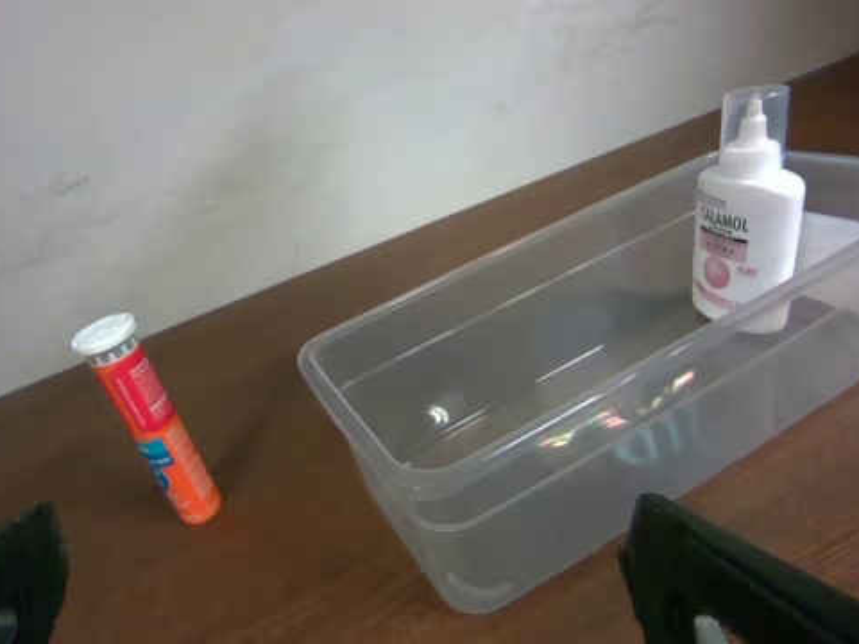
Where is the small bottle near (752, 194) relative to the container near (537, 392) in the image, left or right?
right
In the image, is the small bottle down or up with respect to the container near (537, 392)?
up
